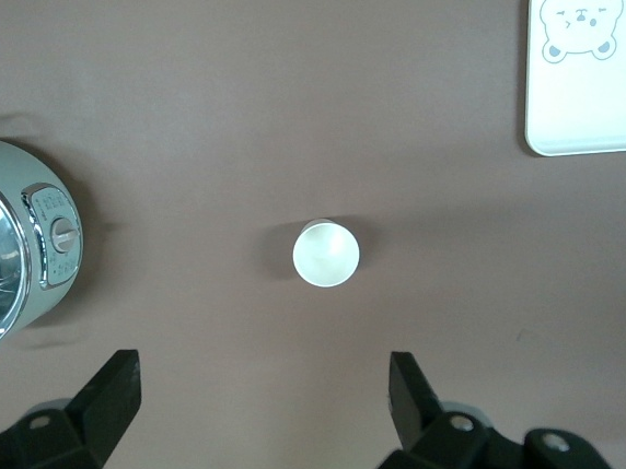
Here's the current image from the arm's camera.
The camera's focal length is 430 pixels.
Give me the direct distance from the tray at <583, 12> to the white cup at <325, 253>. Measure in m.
Around 0.440 m.

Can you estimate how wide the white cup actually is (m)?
Around 0.075 m.

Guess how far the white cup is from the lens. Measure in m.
Around 0.494 m.

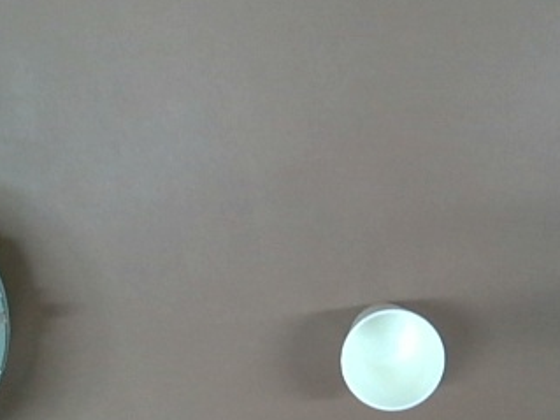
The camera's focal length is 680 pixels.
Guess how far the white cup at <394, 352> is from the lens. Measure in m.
Around 0.506 m.

